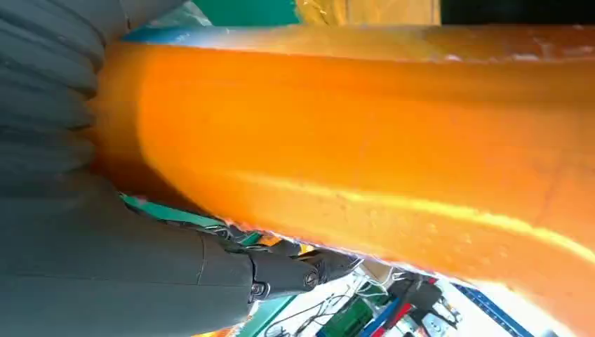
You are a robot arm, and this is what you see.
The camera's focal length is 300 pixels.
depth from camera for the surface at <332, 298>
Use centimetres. 102.1
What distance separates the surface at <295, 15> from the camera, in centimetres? 29.0
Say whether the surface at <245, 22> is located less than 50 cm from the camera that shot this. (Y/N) Y
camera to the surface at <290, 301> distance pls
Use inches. 30.9
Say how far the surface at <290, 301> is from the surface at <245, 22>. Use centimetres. 70.2
